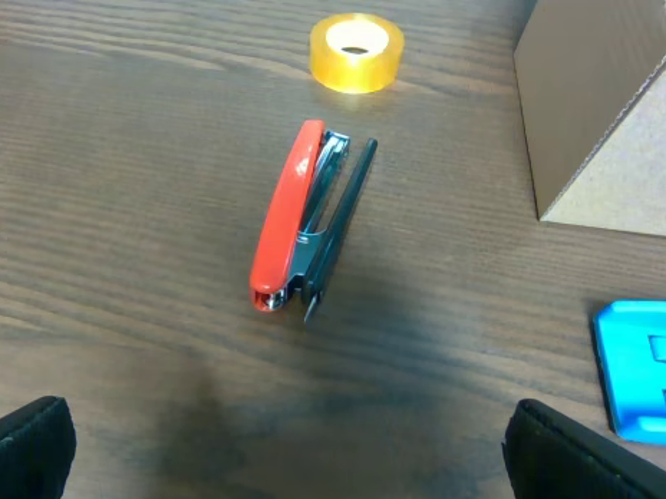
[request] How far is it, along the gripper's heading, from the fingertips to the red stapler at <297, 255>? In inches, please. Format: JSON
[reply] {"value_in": 4.2}
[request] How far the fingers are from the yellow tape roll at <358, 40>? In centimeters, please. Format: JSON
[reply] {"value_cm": 25.4}
